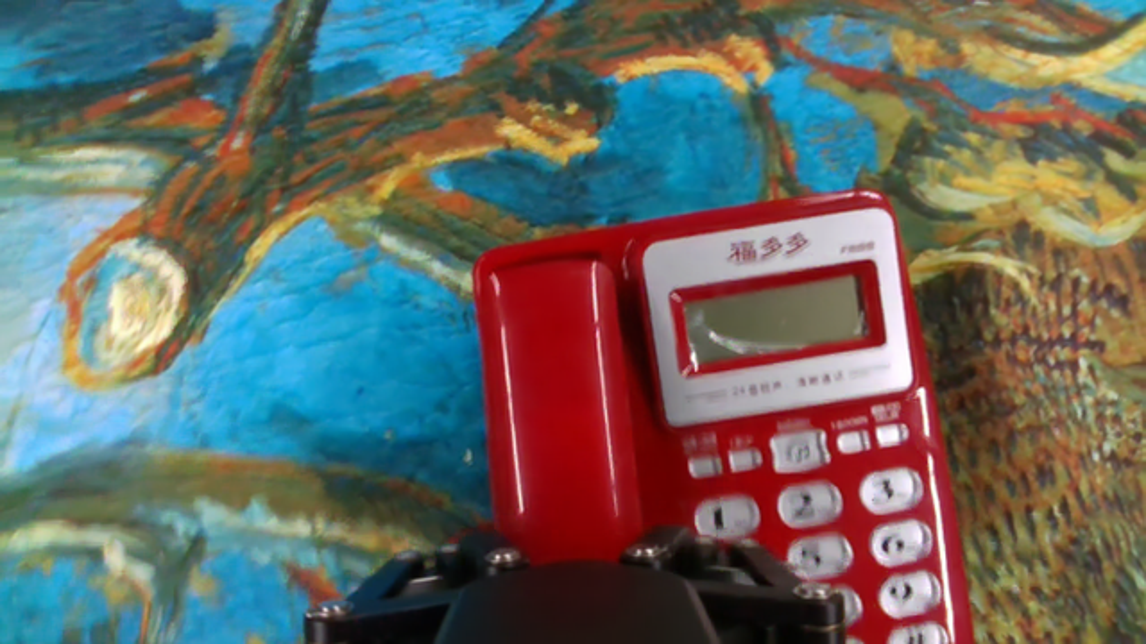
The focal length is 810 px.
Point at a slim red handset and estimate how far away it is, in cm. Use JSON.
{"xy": [563, 471], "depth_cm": 24.3}
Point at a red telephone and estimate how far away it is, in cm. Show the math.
Position in the image: (709, 390)
Edge pixels: (492, 469), (936, 414)
Size in the image = √((936 − 492)² + (469 − 414)²) = 447 px
True size ≈ 16.4 cm
Distance = focal length × true size ÷ size in the image = 810 × 16.4 ÷ 447 = 29.7 cm
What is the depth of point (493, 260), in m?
0.300
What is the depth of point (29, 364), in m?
0.347
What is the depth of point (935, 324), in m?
0.348
